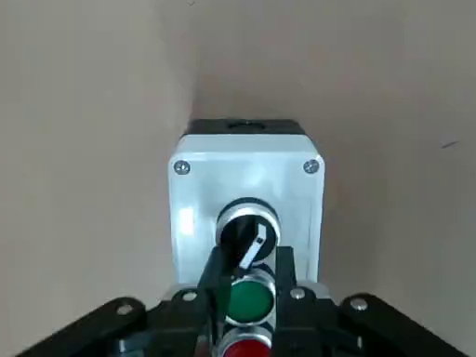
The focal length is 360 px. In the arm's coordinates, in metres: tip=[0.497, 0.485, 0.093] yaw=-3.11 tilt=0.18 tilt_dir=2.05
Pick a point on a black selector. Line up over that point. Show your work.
Black selector: pixel (249, 237)
Spot straight below the gripper: (256, 259)
Offset right in the image ≈ -0.003 m
Offset up in the image ≈ 0.012 m
Image right, in the arm's axes = (cos(yaw), sin(yaw)) = (cos(-3.11), sin(-3.11)) = (-1.000, -0.032)
Image up, in the arm's axes = (-sin(yaw), cos(yaw)) = (0.032, -1.000)
Move = offset right · image right + offset up · image up = -0.003 · (-1.000, -0.032) + 0.012 · (0.032, -1.000) = (0.003, -0.012) m
Target = tip + move = (0.497, 0.485) + (0.003, -0.012) = (0.500, 0.473) m
Length of the move = √(0.003² + (-0.012)²) = 0.012 m
Already lined up (within 0.02 m)? 0.012 < 0.02, so yes
